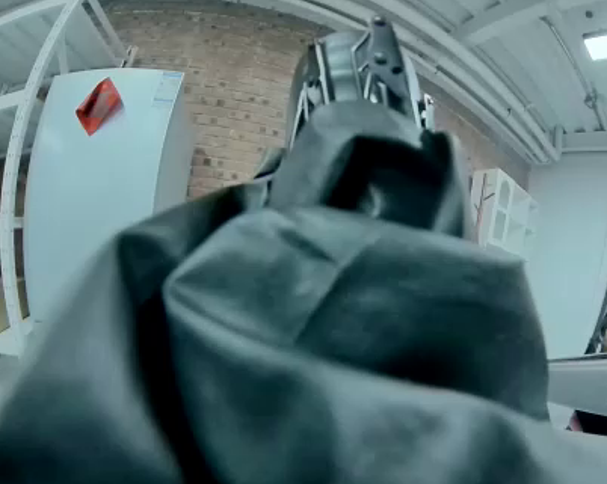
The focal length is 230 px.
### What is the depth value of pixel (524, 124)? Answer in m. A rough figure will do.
1.6 m.

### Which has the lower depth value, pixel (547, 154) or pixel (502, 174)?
Pixel (502, 174).

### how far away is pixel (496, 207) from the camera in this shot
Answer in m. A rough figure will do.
1.5 m.

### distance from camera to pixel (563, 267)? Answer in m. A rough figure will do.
1.5 m.

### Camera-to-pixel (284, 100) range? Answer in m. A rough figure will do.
1.3 m.

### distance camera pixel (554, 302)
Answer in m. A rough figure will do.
1.5 m.

